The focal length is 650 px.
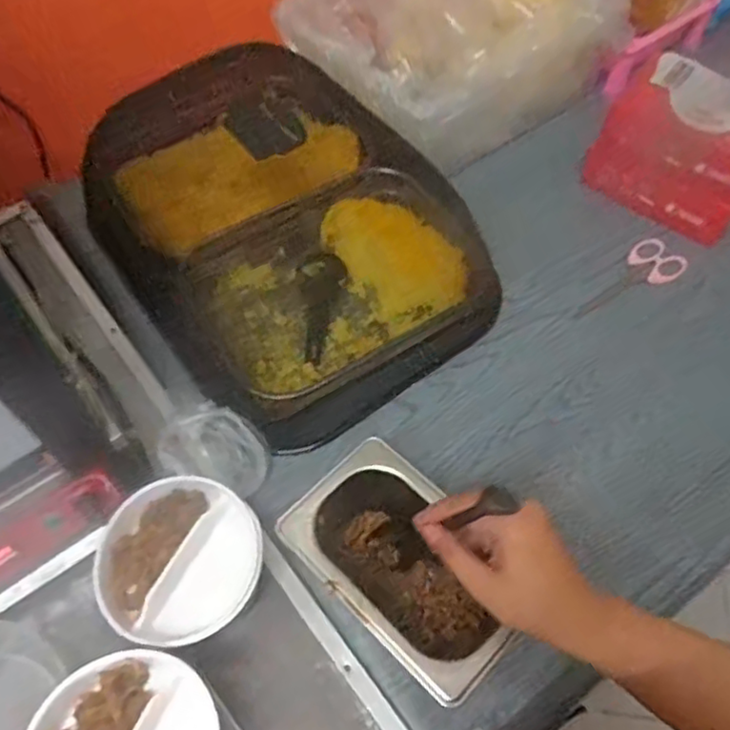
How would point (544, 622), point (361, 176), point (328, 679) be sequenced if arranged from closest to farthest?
point (544, 622), point (328, 679), point (361, 176)

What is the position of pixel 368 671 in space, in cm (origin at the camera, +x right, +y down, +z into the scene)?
(0.3, 24.8, 52.1)

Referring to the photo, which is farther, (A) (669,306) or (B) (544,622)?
(A) (669,306)

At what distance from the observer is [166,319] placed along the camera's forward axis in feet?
2.300

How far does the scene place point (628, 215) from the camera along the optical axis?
0.808 meters

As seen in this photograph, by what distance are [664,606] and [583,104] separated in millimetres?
663

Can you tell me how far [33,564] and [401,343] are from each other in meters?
0.394

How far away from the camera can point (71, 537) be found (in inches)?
20.45

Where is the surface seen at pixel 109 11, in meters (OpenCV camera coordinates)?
(-0.375, -0.517, 0.957)

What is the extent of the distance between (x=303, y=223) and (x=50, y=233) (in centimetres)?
30.5

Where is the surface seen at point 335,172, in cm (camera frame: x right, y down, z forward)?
(-3.5, -22.9, 78.0)

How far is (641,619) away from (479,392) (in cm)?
30.1

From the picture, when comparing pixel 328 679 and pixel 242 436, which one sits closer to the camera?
pixel 328 679

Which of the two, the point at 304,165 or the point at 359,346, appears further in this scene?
the point at 304,165

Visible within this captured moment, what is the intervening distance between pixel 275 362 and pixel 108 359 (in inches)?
7.01

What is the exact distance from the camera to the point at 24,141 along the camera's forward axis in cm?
87.3

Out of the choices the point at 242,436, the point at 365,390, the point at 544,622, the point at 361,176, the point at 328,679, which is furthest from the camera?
the point at 361,176

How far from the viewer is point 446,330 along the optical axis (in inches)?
27.33

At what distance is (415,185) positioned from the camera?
71.0 cm

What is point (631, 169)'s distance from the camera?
0.781 meters

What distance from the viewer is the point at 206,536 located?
0.526 meters

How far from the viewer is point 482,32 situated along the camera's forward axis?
79.7 cm

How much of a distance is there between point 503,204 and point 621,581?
19.52 inches
